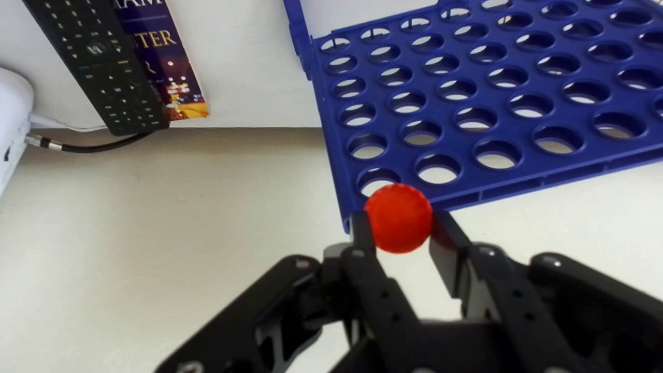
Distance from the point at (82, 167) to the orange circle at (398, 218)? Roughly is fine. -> 16 inches
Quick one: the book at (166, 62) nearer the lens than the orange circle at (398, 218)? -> No
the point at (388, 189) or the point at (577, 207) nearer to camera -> The point at (388, 189)
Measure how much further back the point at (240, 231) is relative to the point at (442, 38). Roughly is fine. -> 4 inches
